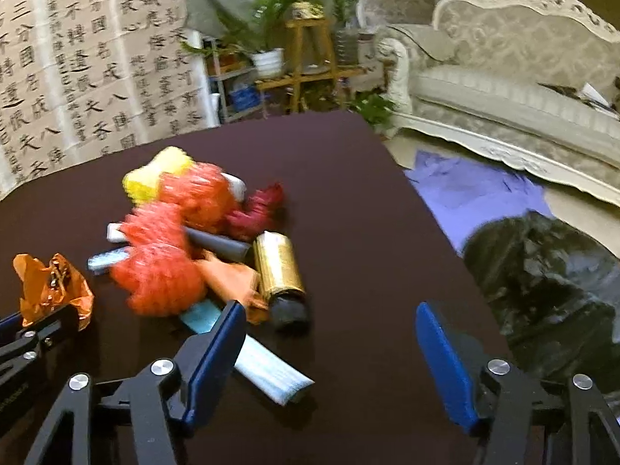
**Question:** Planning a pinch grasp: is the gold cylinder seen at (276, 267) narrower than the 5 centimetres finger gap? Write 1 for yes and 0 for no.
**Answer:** 1

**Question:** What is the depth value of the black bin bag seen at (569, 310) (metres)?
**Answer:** About 0.29 metres.

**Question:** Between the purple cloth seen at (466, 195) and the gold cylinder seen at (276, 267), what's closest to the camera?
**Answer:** The gold cylinder.

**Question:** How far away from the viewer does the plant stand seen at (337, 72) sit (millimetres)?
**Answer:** About 1348 millimetres.

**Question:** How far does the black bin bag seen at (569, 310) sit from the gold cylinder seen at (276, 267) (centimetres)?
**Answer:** About 36 centimetres.

